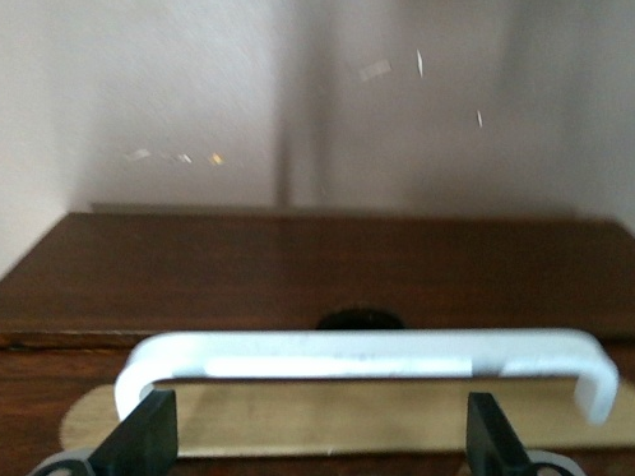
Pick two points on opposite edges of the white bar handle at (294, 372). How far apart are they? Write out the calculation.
Real size ≈ 16.0 cm
Opposite edges: (121, 371), (617, 376)
Size in pixels = √((617 - 121)² + (376 - 371)²) = 496 px
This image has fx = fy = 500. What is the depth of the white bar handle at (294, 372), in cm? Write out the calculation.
Depth = focal length × real size / size in pixels = 500 × 16.0 / 496 = 16.1 cm
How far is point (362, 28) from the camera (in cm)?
25.6
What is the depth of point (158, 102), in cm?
26.9
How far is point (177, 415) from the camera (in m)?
0.17
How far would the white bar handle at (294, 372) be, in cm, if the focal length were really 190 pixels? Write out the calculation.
Depth = focal length × real size / size in pixels = 190 × 16.0 / 496 = 6.1 cm
